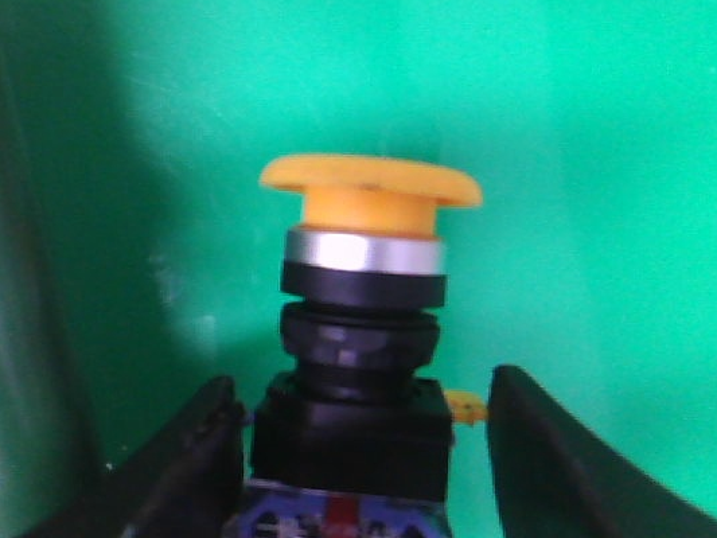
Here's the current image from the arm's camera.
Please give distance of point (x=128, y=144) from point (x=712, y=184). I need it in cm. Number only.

14.3

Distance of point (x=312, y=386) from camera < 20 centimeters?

yes

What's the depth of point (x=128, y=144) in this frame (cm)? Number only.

13.9

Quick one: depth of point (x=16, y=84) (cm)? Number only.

13.5

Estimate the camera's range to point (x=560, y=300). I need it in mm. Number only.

161

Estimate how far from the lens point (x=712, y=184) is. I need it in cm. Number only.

17.1

